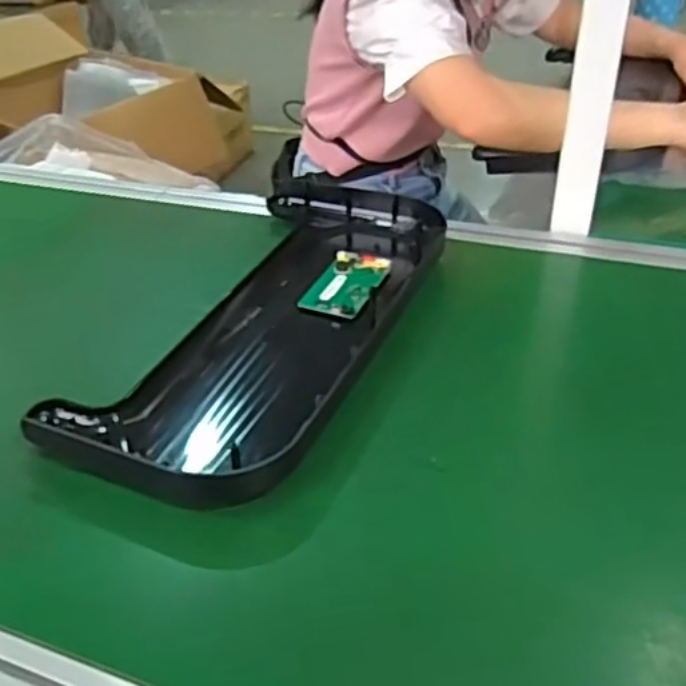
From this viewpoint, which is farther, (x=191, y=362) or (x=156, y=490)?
(x=191, y=362)

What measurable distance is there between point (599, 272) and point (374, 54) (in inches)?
17.02

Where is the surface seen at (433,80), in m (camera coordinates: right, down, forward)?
(0.107, -0.329, 1.015)

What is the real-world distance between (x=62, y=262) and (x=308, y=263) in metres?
0.440

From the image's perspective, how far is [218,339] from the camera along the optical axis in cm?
73.5

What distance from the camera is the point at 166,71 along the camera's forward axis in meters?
2.414

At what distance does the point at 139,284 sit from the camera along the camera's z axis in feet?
3.465

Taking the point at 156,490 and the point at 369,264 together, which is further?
the point at 369,264

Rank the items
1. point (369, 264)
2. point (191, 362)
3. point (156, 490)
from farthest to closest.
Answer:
point (369, 264)
point (191, 362)
point (156, 490)

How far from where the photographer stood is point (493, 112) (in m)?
0.975

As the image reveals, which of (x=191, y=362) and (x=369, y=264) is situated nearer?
(x=191, y=362)

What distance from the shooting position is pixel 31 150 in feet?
6.250

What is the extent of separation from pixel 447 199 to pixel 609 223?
496mm

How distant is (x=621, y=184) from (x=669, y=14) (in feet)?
1.918

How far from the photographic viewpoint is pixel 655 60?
47.52 inches

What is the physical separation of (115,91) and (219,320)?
1910 mm

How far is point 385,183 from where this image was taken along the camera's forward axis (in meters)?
1.339

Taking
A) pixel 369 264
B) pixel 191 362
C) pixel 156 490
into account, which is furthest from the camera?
pixel 369 264

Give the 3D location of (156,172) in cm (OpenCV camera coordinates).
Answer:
(-44.6, -40.3, 183.1)

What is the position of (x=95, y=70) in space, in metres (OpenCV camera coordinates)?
(-0.805, -0.882, 2.476)

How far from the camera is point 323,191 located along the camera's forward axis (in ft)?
3.170

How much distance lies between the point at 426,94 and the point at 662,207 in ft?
1.039

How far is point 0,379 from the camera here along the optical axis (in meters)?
1.062
